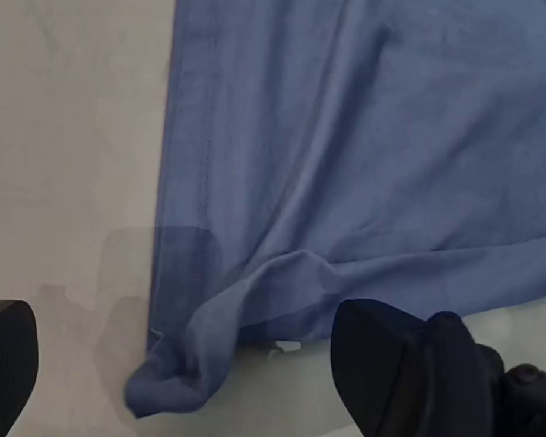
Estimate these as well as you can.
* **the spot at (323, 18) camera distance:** 19.7 cm
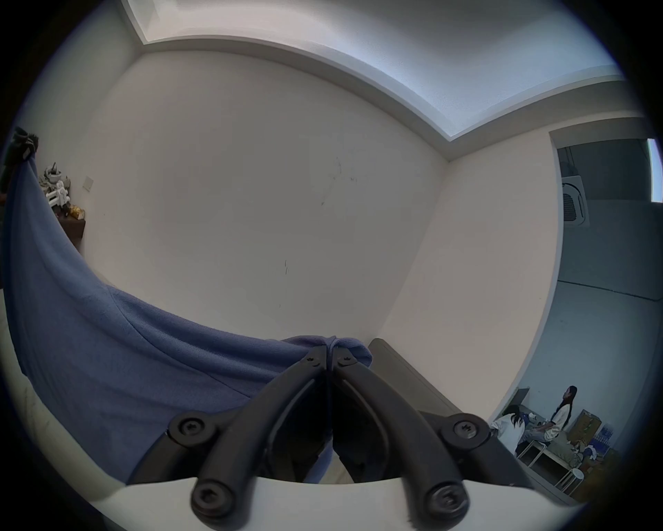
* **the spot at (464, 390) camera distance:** 50.4 cm
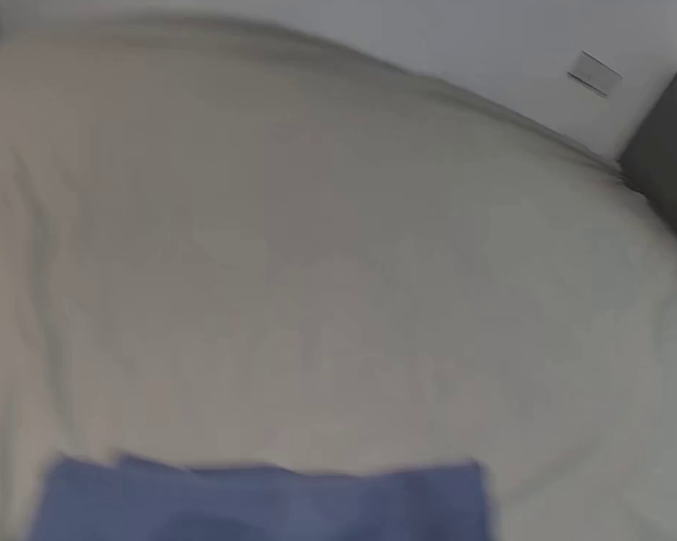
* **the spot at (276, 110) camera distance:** 65.7 cm
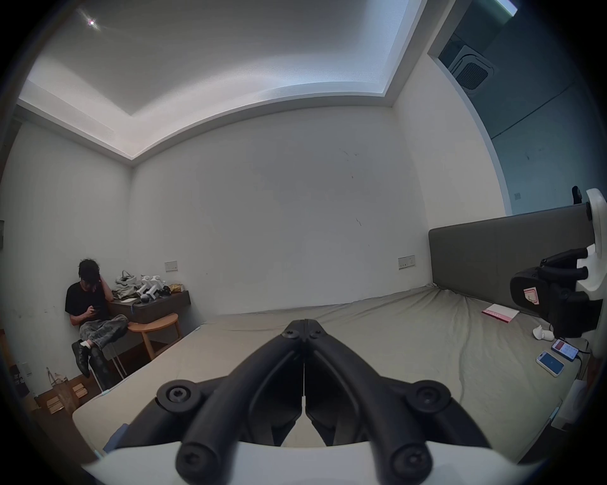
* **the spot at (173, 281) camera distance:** 145.7 cm
